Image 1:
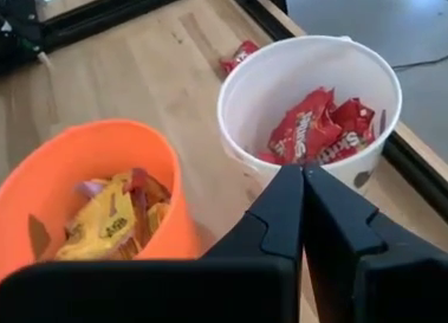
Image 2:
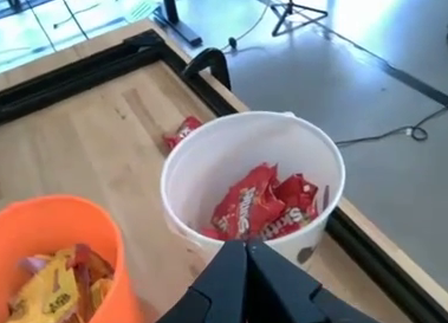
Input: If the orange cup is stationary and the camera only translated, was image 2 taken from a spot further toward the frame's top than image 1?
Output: Yes.
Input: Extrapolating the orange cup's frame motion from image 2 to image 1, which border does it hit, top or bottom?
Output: Top.
